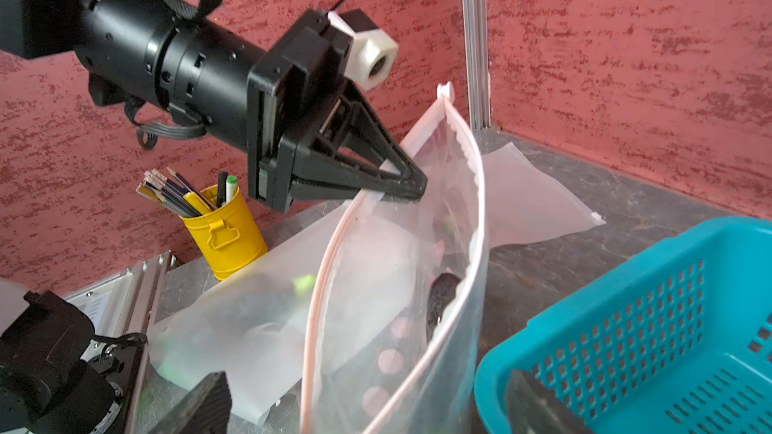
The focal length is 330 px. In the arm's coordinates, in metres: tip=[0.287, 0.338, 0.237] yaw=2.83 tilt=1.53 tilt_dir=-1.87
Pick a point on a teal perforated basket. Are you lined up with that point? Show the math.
Teal perforated basket: at (661, 354)
Spot straight below the gripper: below the image
Offset right in the image ≈ 0.199 m
Offset up in the image ≈ 0.118 m
Image right, in the arm's axes = (cos(yaw), sin(yaw)) = (cos(2.83), sin(2.83)) = (-0.952, 0.307)
Image up, in the arm's axes = (-sin(yaw), cos(yaw)) = (-0.307, -0.952)
Move = offset right * image right + offset up * image up = 0.199 * (-0.952, 0.307) + 0.118 * (-0.307, -0.952) = (-0.226, -0.051) m
Target = tip + move = (0.287, 0.338) + (-0.226, -0.051) = (0.061, 0.287) m
Distance to move = sqrt((-0.226)^2 + (-0.051)^2) = 0.232 m
Lined up (within 0.02 m)? 0.232 >= 0.02, so no
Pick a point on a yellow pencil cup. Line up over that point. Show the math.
Yellow pencil cup: at (220, 235)
Spot straight below the gripper: below the image
Offset right in the image ≈ -0.246 m
Offset up in the image ≈ 0.334 m
Image right, in the arm's axes = (cos(yaw), sin(yaw)) = (cos(2.83), sin(2.83)) = (-0.952, 0.307)
Image up, in the arm's axes = (-sin(yaw), cos(yaw)) = (-0.307, -0.952)
Move = offset right * image right + offset up * image up = -0.246 * (-0.952, 0.307) + 0.334 * (-0.307, -0.952) = (0.132, -0.393) m
Target = tip + move = (0.287, 0.338) + (0.132, -0.393) = (0.419, -0.055) m
Distance to move = sqrt(0.132^2 + (-0.393)^2) = 0.415 m
Already lined up (within 0.02 m)? 0.415 >= 0.02, so no
